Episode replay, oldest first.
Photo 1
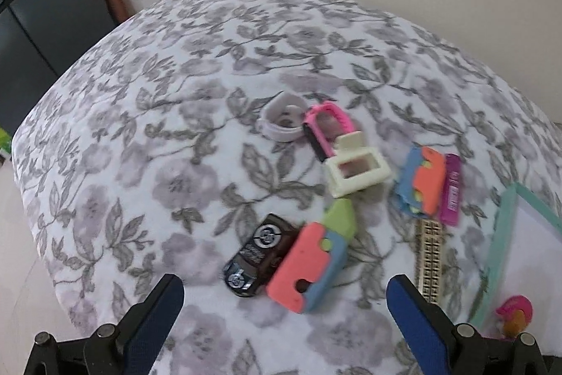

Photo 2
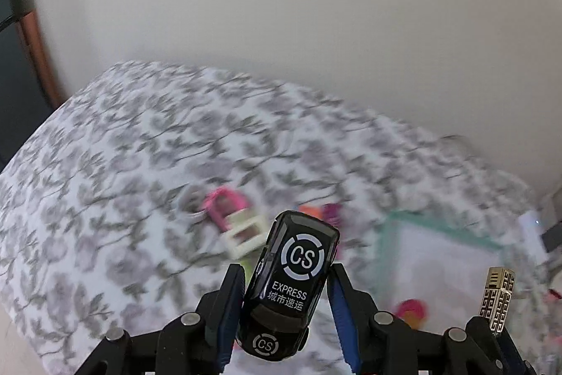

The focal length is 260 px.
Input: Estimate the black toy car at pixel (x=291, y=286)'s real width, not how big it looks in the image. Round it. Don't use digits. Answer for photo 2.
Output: Three centimetres
